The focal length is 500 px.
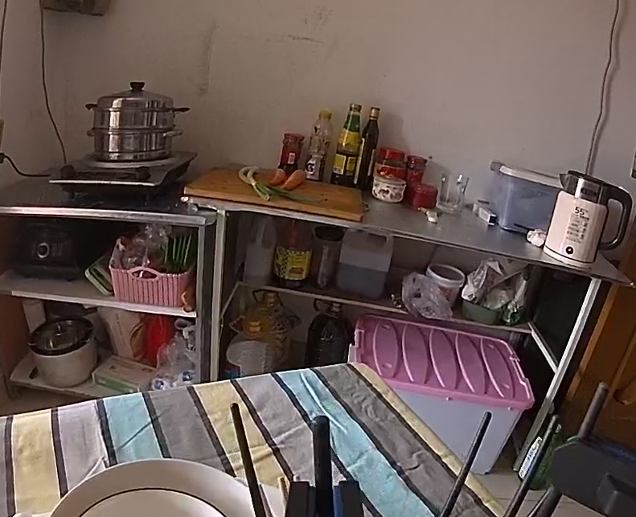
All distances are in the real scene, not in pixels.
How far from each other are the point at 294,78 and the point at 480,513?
55.49 inches

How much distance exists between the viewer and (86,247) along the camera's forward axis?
4.487 feet

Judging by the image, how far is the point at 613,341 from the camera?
1.342 meters

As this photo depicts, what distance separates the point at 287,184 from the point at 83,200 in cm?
54.6

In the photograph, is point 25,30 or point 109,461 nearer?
point 109,461

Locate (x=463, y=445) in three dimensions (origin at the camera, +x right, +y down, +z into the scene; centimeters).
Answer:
(43.2, 53.5, 133.2)

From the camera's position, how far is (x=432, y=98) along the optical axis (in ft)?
4.953

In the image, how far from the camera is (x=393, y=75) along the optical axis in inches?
59.08

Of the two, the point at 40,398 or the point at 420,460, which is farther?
the point at 40,398

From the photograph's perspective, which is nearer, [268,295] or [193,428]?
[193,428]

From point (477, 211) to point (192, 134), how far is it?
37.50 inches

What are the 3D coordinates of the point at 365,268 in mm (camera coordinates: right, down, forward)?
(148, 29, 1550)

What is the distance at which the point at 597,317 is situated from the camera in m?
1.362

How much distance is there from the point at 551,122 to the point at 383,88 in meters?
0.571

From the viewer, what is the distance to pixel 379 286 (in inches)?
61.53

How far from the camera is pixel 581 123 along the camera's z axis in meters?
1.493

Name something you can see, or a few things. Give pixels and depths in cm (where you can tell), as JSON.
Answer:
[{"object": "striped tablecloth", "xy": [12, 449], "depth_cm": 38.3}, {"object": "pink-lidded box", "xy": [446, 360], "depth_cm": 141.1}, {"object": "black chopstick", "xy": [322, 449]}]

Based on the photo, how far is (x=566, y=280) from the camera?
1.489 meters
